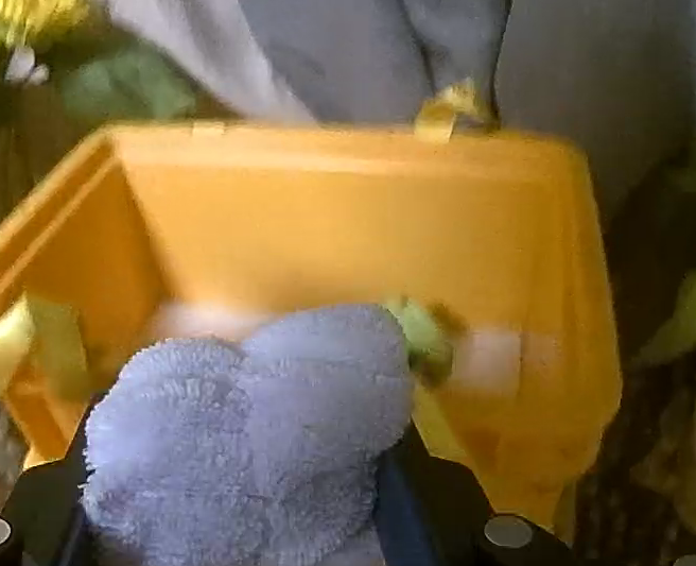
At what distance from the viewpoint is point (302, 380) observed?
0.10m

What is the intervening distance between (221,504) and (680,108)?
36.6cm

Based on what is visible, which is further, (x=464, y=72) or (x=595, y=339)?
(x=464, y=72)

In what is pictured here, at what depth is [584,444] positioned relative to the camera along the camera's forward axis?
0.681 feet

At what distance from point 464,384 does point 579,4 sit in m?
0.22

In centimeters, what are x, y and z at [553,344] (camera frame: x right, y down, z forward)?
(8.9, 2.7, 27.3)

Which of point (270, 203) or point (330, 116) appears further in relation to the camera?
point (330, 116)

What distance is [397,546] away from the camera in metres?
0.09

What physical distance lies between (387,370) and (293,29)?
41.9 centimetres

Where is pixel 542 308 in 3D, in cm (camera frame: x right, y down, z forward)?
(10.0, 1.4, 32.7)

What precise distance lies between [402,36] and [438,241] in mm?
126

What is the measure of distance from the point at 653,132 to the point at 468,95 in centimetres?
12.2

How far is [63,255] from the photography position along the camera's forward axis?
33.9 cm

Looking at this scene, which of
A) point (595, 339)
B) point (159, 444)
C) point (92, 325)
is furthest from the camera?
point (92, 325)

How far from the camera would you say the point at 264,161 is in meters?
0.37

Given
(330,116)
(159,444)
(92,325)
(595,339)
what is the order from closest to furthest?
1. (159,444)
2. (595,339)
3. (92,325)
4. (330,116)

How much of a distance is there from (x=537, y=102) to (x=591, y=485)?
0.22m

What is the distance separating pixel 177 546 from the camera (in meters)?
0.08

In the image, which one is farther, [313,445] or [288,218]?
[288,218]

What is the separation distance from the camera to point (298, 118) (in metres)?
0.51

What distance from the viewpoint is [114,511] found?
8.3cm

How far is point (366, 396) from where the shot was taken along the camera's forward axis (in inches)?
3.85

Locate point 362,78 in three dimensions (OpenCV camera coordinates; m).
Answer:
(0.011, -0.130, 0.403)
